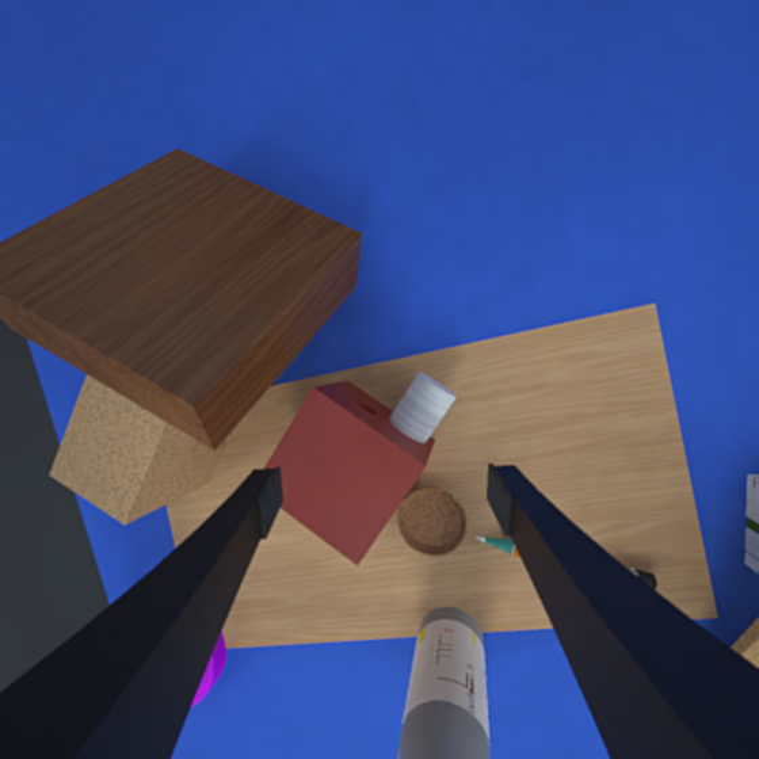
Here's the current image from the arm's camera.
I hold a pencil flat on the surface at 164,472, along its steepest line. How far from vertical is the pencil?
~0 deg
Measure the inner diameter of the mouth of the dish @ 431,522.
~5cm
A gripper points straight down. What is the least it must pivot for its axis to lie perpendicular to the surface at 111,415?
~0 deg
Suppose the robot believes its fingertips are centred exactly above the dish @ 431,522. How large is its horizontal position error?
~8cm
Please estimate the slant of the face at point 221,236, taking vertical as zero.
~48 deg
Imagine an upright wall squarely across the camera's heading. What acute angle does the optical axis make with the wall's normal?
~77 deg
